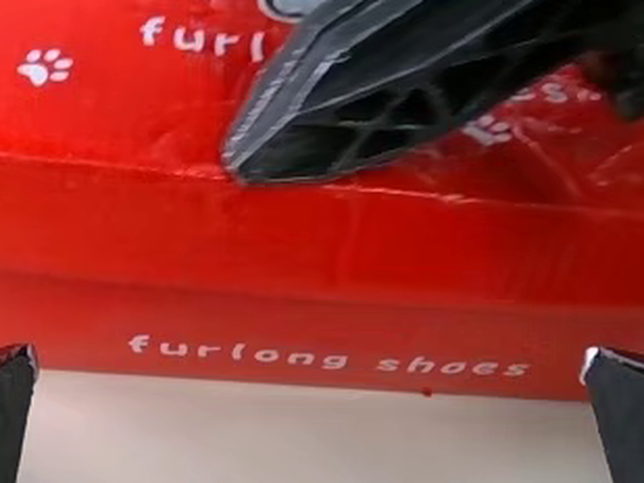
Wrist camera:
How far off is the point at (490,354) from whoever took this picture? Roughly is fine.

Around 21 centimeters.

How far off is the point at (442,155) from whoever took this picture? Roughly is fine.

Around 17 centimeters.

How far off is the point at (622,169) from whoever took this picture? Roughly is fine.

Around 18 centimeters.

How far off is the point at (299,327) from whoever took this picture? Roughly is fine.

Around 19 centimeters.

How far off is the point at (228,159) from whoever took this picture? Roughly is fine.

Around 16 centimeters.

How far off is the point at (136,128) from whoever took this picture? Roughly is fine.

Around 16 centimeters.

